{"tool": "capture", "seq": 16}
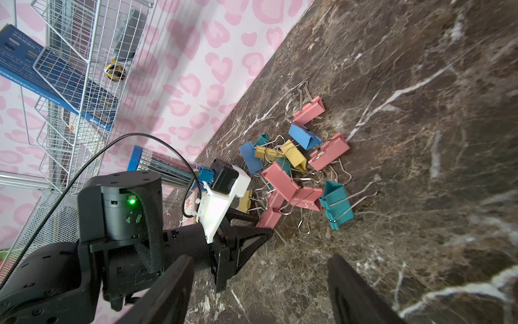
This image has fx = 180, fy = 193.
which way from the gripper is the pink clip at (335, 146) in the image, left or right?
right
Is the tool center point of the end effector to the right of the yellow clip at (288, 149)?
no
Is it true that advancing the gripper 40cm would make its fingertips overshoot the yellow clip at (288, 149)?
yes
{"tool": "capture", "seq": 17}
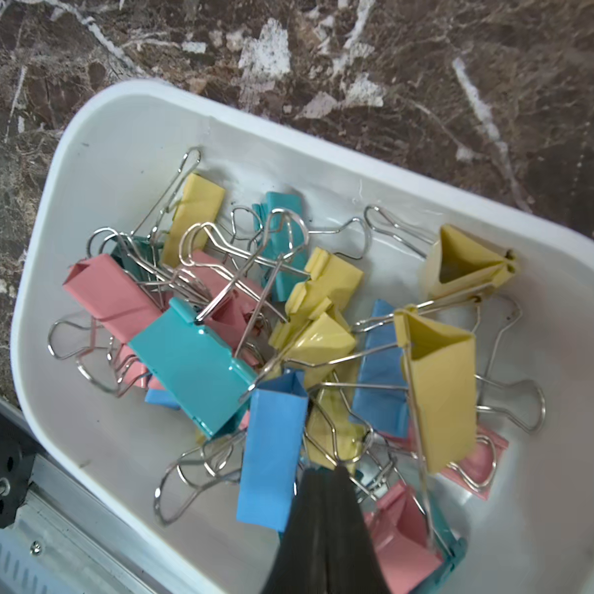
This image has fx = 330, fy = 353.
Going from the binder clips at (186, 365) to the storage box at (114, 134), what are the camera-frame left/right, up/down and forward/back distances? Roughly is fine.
left: 4cm, up: 10cm and forward: 2cm
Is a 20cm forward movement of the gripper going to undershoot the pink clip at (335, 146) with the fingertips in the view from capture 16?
no
